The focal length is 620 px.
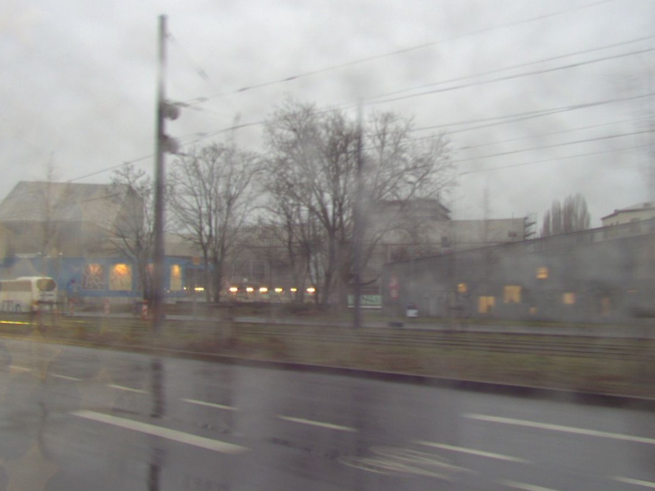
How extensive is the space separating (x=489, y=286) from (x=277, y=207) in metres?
25.8

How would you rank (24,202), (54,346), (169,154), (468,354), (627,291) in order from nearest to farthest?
1. (468,354)
2. (54,346)
3. (169,154)
4. (24,202)
5. (627,291)

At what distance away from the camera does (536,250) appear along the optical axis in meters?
42.7

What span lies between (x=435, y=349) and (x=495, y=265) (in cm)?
2882

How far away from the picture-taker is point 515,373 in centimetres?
1147

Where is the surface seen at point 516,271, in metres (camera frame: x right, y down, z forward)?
(13.39, 1.76, 43.59)

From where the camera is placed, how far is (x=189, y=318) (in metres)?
60.0

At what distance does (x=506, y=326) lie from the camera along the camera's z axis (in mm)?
39916

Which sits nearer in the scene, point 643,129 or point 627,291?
point 643,129

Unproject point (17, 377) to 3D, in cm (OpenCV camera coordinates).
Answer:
(-592, 246, 1189)

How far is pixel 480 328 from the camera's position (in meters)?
37.3

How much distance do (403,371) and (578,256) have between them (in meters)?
32.7

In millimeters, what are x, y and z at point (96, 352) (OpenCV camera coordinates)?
(-6015, 2732, 16221)

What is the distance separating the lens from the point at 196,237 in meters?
60.3

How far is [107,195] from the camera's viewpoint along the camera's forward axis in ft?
203

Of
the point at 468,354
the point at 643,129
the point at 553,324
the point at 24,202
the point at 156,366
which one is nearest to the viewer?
the point at 643,129

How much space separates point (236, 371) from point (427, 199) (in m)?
54.6

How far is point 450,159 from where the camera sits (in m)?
63.7

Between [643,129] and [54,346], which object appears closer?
[643,129]

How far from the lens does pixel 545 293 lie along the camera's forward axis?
42.0m

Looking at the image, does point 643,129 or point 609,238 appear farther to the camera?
point 609,238

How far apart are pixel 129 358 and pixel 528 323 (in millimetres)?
33374

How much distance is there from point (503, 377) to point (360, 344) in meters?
9.33
